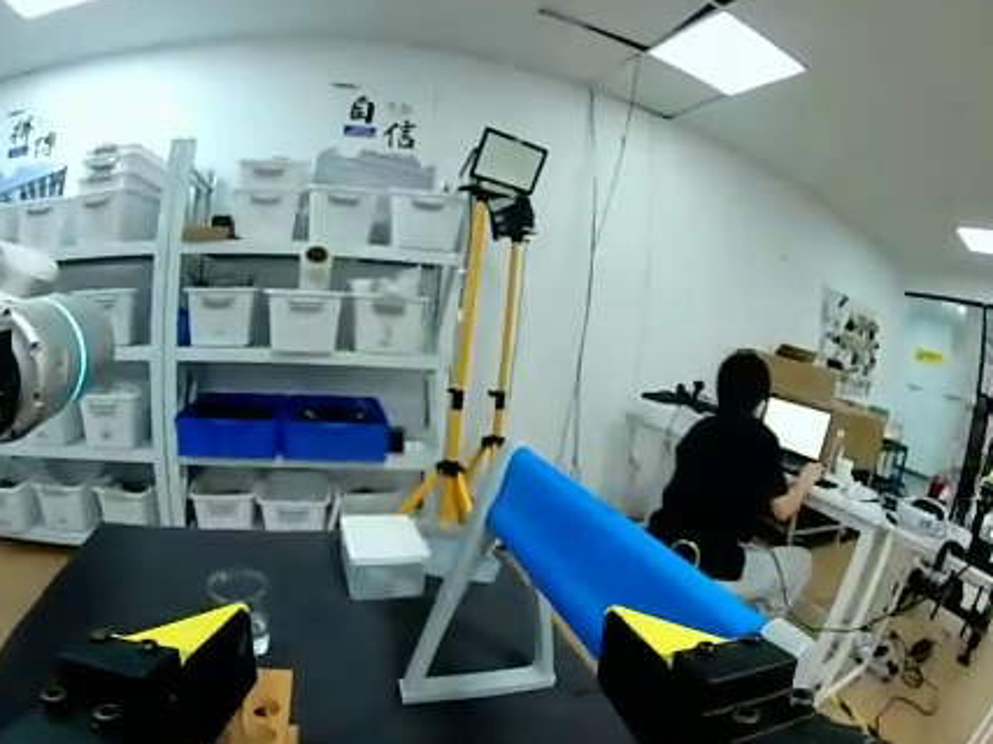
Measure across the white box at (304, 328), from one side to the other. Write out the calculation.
Real span ≈ 22.5 cm
Edges: (304, 291), (304, 352)
Span in the image = 352 − 291 = 61 px
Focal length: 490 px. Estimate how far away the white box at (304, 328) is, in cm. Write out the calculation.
Distance from the camera = focal length × real span ÷ span in the image = 490 × 22.5 ÷ 61 = 180.7 cm
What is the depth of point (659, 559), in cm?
21.3
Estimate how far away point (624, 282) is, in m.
2.59
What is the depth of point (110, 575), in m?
0.57
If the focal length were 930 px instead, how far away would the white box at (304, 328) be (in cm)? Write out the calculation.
Distance from the camera = focal length × real span ÷ span in the image = 930 × 22.5 ÷ 61 = 343.0 cm
